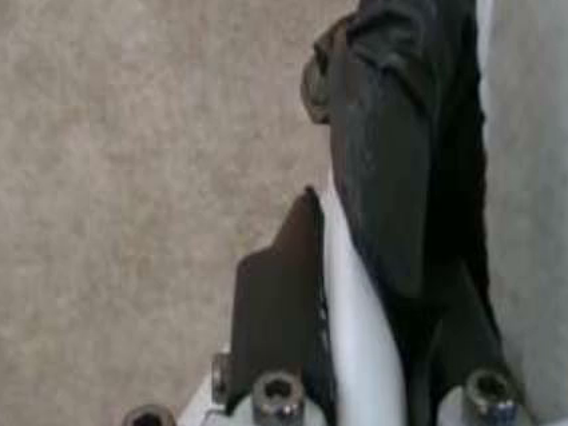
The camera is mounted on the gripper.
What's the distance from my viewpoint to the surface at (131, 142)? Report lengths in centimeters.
56.1cm
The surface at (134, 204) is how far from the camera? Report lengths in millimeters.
533mm
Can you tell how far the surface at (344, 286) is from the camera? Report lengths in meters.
0.116m
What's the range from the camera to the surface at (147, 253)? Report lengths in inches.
20.4in
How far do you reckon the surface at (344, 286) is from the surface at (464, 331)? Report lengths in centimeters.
2.2cm
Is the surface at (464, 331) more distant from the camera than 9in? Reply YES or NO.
NO
